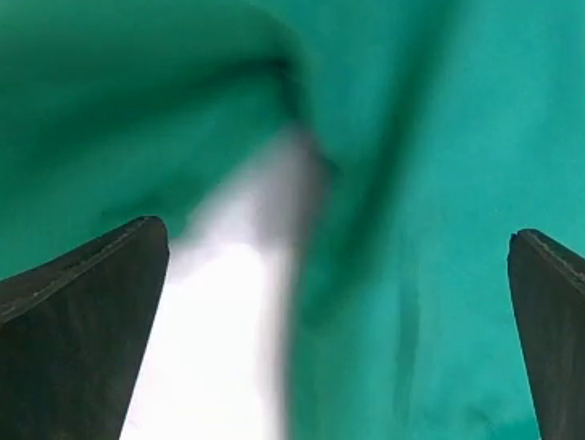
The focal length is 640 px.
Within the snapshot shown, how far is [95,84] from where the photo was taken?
205 mm

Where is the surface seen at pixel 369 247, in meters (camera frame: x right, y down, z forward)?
(0.032, 0.011, 0.258)

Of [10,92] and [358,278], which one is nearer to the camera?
[10,92]

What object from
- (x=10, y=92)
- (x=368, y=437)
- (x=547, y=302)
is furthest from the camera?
(x=368, y=437)

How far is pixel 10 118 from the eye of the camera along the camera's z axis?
7.91 inches

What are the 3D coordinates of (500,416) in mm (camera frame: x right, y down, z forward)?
(111, 105, 337)

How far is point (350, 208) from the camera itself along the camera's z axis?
255 millimetres

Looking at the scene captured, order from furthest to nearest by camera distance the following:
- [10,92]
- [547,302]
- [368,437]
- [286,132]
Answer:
[368,437], [286,132], [10,92], [547,302]

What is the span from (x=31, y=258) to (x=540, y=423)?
6.46 inches

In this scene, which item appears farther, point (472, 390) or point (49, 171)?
point (472, 390)

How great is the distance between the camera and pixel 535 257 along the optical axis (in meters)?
0.12

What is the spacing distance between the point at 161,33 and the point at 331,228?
0.332 ft

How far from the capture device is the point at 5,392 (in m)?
0.09

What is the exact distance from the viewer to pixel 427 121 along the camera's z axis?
244mm

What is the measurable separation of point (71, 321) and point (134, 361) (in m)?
0.03

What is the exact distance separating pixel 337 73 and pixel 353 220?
0.06 meters

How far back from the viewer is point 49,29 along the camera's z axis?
19.2 centimetres

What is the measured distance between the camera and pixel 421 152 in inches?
9.77

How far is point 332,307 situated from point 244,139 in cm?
8.0

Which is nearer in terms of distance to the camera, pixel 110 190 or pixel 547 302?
pixel 547 302

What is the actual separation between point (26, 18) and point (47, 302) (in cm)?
12.0

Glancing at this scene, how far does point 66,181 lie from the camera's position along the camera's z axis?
0.701 feet

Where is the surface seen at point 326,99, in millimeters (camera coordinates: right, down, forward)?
(13, -45, 236)
